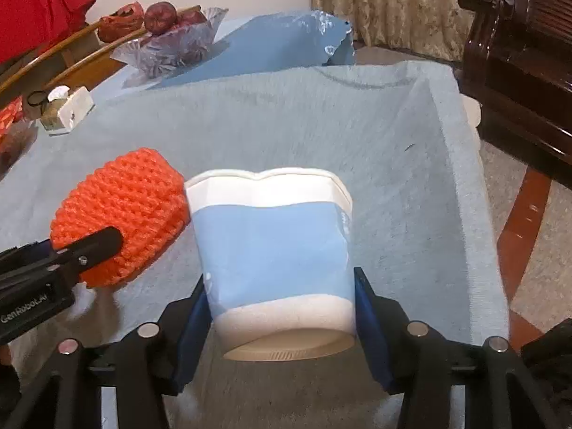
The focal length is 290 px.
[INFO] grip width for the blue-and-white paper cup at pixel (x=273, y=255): 5 centimetres
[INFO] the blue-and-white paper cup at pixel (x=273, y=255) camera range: 10 centimetres
